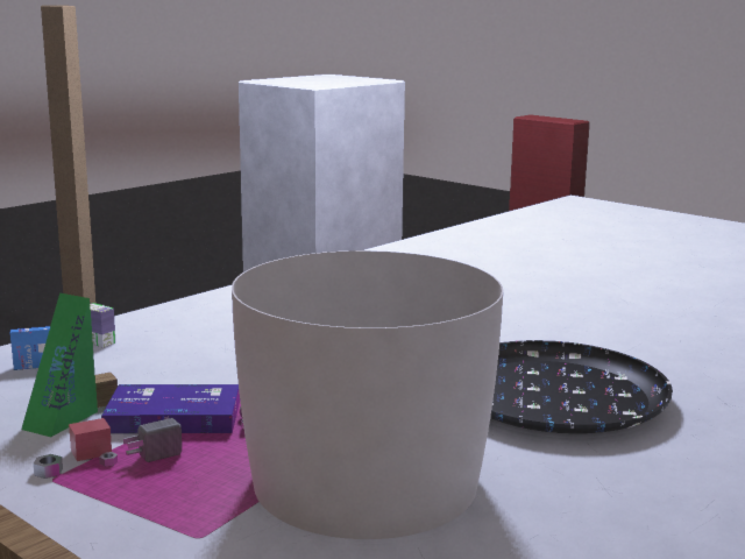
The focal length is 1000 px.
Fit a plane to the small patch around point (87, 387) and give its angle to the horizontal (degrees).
90 degrees
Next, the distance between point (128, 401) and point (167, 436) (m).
0.120 meters
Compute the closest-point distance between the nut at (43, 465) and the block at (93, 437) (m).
0.019 meters
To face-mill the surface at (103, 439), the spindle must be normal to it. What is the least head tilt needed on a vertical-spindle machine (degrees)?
90 degrees
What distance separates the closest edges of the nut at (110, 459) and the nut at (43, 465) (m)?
0.037 meters
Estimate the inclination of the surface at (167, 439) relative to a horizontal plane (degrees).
90 degrees
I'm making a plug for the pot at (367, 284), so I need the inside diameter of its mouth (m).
0.256 meters
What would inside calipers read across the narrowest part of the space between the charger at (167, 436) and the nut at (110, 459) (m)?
0.011 meters
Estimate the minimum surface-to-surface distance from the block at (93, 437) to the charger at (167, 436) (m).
0.024 meters
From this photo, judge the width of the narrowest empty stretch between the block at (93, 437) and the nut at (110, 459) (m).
0.010 meters
